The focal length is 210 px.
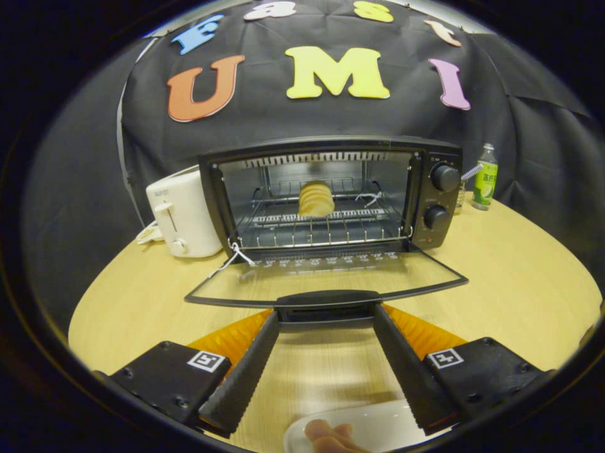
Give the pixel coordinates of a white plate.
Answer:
(358, 428)

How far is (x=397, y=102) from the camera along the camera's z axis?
520 millimetres

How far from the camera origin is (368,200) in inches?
14.85

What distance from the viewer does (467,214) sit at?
1.272 ft

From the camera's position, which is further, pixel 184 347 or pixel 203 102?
pixel 203 102

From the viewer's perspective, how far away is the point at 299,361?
0.15 metres

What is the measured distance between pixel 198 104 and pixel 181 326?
29.52 inches

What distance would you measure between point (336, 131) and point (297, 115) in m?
0.14

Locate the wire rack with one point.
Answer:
(321, 229)

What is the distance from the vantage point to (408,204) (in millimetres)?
238

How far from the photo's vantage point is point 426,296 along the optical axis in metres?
0.20

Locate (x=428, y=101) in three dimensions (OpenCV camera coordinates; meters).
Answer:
(0.425, -0.526, 0.497)

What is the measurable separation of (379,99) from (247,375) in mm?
776

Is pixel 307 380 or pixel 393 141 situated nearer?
pixel 307 380

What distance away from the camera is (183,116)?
1.771 ft

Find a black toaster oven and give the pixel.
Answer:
(327,192)

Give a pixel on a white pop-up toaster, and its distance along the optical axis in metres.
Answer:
(181,214), 0.284 metres

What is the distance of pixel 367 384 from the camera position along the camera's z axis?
0.398 feet

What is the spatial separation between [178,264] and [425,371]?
386mm

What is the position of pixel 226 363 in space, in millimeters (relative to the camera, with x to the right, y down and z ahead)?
(-37, 69, 68)

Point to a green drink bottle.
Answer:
(484, 177)

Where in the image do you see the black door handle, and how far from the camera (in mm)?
(327, 301), 144 mm

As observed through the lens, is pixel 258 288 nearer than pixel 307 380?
No
